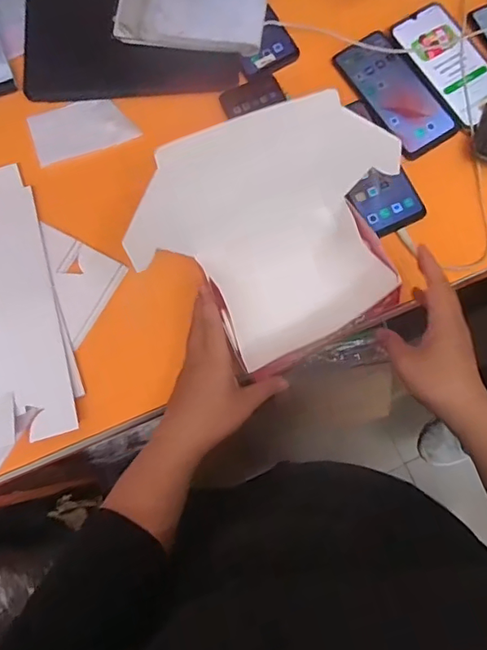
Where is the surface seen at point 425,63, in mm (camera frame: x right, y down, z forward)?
(219, -315, 612)

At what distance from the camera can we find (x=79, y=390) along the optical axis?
0.534 metres

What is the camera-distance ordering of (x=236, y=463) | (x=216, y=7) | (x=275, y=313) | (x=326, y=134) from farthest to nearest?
(x=236, y=463) > (x=216, y=7) > (x=275, y=313) > (x=326, y=134)

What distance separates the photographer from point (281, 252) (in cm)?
52.5

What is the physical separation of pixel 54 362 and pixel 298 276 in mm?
270

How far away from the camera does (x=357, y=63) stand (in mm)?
612

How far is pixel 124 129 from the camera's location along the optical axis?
615mm

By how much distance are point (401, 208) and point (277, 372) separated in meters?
0.241

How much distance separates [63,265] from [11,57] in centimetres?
27.5

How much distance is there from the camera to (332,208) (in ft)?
1.701

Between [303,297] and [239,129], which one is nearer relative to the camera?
[239,129]

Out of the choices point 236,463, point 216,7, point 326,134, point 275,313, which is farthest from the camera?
point 236,463

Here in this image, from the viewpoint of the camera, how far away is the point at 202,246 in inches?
20.03

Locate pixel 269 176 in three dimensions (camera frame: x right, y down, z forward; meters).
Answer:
(0.025, -0.145, 0.497)

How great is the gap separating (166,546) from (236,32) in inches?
21.80

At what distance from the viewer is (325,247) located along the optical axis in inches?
20.89

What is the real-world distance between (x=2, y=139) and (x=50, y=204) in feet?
0.333

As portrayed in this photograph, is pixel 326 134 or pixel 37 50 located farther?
pixel 37 50

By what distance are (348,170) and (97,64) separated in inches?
13.34

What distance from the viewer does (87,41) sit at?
24.16 inches

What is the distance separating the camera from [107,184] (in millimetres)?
592

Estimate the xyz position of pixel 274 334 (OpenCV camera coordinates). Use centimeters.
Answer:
(3.3, 1.0, 53.5)

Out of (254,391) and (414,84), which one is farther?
(414,84)
